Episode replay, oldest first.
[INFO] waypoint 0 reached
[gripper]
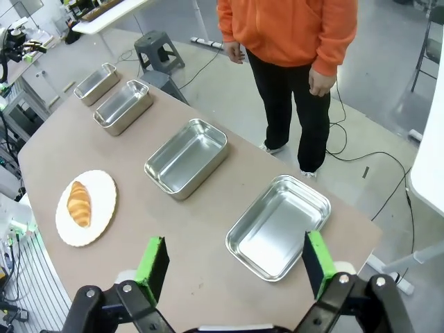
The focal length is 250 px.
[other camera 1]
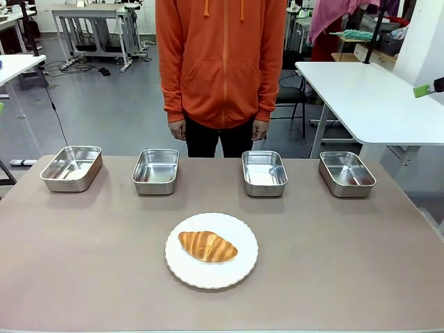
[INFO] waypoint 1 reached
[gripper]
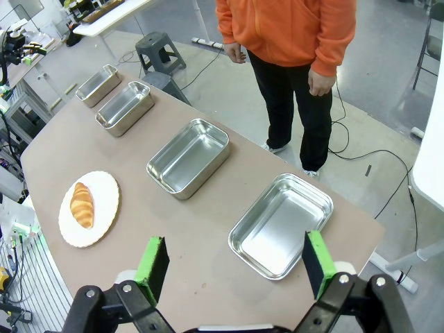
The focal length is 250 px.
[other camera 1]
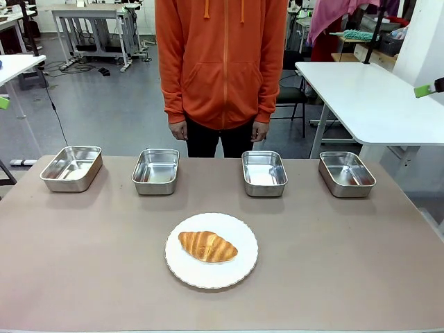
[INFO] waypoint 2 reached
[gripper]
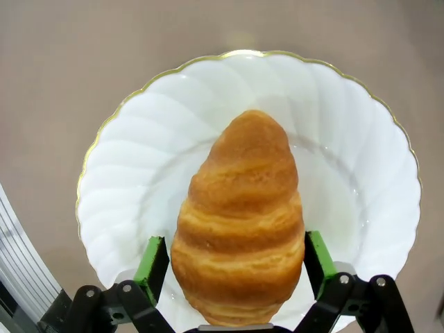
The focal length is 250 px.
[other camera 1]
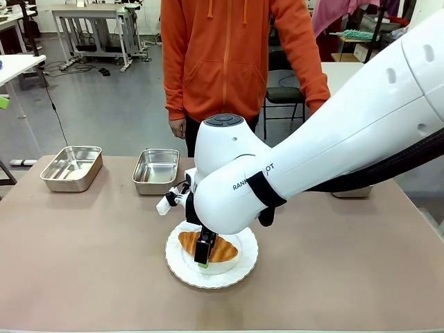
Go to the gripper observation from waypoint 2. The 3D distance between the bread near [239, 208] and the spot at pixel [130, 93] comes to 85 mm.
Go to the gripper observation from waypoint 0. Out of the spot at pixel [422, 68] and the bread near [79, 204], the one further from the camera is the spot at pixel [422, 68].
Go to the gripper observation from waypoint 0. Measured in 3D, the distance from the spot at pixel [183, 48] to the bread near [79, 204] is 2500 mm.
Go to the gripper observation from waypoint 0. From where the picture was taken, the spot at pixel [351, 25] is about 540 mm away.
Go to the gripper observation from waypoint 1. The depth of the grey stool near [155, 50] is 1961 mm.
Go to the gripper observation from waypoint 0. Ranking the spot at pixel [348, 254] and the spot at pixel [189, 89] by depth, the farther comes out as the spot at pixel [189, 89].
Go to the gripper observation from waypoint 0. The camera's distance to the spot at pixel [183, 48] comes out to 2583 mm.
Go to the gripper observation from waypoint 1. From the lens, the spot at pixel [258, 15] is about 624 mm away.
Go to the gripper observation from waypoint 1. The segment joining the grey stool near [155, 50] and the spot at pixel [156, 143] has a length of 1670 mm.
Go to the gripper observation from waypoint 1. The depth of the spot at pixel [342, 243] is 434 mm.
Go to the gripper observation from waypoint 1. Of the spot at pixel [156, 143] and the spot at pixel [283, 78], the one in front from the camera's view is the spot at pixel [156, 143].
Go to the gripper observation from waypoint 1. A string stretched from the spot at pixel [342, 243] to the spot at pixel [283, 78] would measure 806 mm.
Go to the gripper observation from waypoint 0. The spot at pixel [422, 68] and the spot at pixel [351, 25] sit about 2015 mm from each other.
